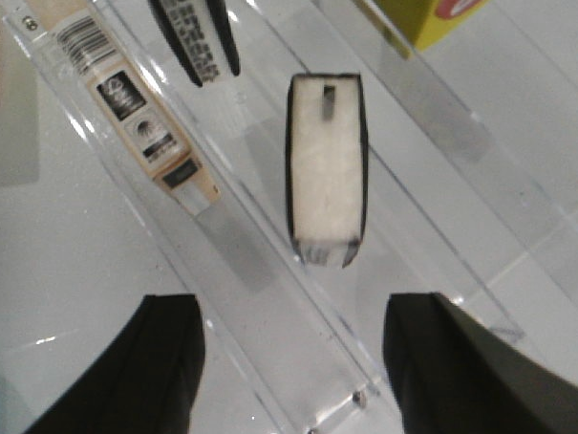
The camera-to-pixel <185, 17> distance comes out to 7.1 inches.
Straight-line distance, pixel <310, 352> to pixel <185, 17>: 7.6 inches.
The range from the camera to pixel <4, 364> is 11.0 inches.
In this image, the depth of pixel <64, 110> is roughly 12.2 inches.
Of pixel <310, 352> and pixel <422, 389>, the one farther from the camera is pixel <310, 352>.
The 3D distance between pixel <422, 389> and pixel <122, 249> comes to 9.6 inches.
